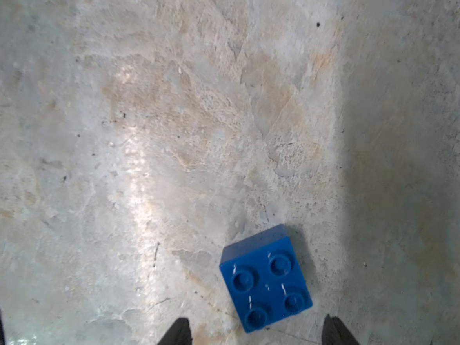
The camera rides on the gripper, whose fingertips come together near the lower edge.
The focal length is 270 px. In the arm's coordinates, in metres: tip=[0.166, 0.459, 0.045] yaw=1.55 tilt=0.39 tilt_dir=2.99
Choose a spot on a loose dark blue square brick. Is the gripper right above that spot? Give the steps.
Loose dark blue square brick: at (265, 279)
Going straight down, the gripper lands at: (248, 307)
Gap right in the picture ≈ 0.007 m
Gap up in the picture ≈ 0.011 m
Picture right, in the arm's axes = (cos(yaw), sin(yaw)) = (cos(1.55), sin(1.55)) = (0.021, 1.000)
Picture up, in the arm's axes = (-sin(yaw), cos(yaw)) = (-1.000, 0.021)
Move = gap right × picture right + gap up × picture up = 0.007 × (0.021, 1.000) + 0.011 × (-1.000, 0.021) = (-0.011, 0.007) m
New position = tip + move = (0.166, 0.459) + (-0.011, 0.007) = (0.155, 0.466) m
Length of the move = √((-0.011)² + 0.007²) = 0.013 m
Lined up (within 0.02 m)? 0.013 < 0.02, so yes
